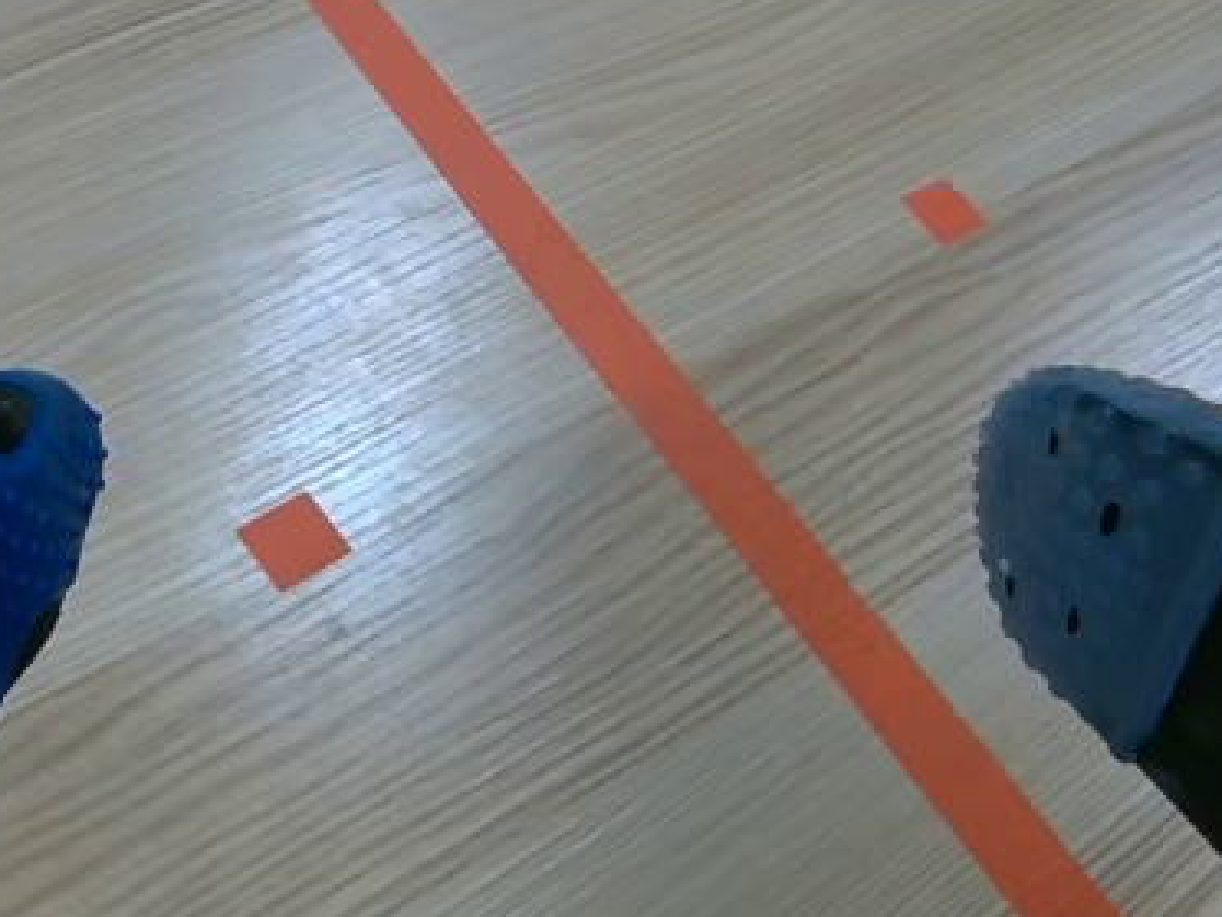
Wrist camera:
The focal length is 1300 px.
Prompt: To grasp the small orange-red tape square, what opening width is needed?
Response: roughly 2.0 centimeters

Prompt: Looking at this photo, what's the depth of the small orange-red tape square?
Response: roughly 30.8 centimeters

